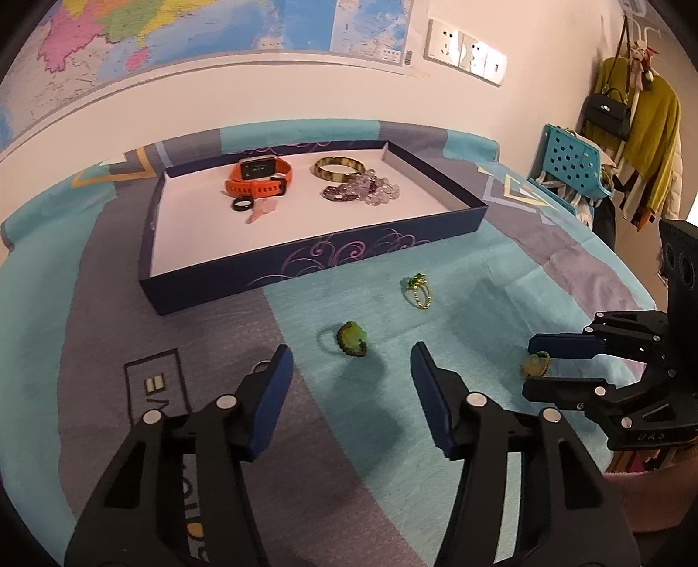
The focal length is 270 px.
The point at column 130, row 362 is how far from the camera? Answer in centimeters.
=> ~11.2 cm
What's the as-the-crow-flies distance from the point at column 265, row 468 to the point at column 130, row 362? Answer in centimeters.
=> ~9.9 cm
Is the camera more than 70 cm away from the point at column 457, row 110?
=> no
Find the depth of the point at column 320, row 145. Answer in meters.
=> ~0.303 m
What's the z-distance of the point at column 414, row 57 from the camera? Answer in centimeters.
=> ~33.8 cm
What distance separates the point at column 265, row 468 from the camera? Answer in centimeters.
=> ~9.4 cm
